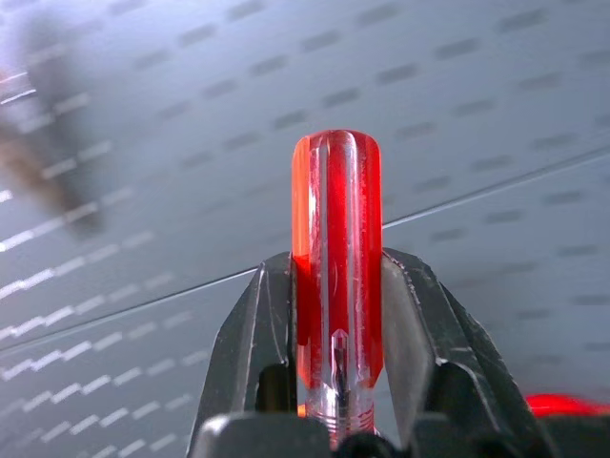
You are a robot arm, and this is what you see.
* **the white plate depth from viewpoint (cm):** Not found
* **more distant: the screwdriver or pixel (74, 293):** pixel (74, 293)
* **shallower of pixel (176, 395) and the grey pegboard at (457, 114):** grey pegboard at (457, 114)
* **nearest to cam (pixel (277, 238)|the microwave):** Not in view
